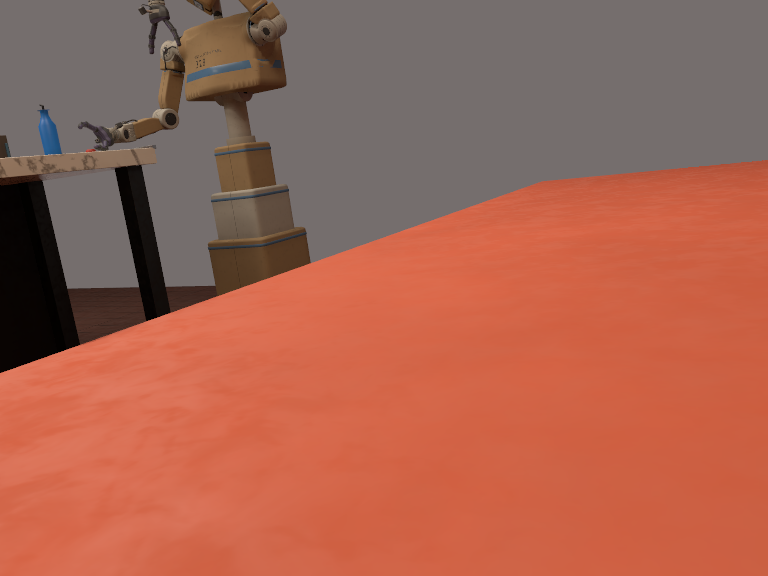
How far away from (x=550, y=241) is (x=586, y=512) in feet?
2.148

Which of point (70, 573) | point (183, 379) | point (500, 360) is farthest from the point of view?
point (183, 379)

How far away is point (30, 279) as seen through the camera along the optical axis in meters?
2.864

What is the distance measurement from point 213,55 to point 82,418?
8.444 feet

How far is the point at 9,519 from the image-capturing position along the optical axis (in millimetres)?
299

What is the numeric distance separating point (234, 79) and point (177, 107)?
15.75 inches

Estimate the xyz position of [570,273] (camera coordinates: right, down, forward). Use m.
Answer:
(0.188, -0.015, 0.657)

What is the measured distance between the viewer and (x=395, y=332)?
0.525 meters

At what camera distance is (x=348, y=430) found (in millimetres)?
348

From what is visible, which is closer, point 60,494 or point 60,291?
point 60,494

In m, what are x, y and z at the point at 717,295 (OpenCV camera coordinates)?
(0.260, 0.006, 0.510)

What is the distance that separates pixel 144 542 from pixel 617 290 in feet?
1.432

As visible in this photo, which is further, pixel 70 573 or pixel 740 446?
pixel 740 446

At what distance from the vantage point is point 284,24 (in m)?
2.633

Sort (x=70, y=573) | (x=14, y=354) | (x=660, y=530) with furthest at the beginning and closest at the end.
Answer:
(x=14, y=354), (x=70, y=573), (x=660, y=530)

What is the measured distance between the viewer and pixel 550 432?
31.4 cm

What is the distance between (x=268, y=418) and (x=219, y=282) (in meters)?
2.628

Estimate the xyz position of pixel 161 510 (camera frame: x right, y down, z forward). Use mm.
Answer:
(-98, 98, 289)

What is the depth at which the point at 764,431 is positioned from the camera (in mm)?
288

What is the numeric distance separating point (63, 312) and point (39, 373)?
2587mm

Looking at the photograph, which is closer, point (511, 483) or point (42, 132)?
point (511, 483)

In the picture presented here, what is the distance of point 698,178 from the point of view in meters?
1.446

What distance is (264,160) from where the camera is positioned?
287.4 centimetres
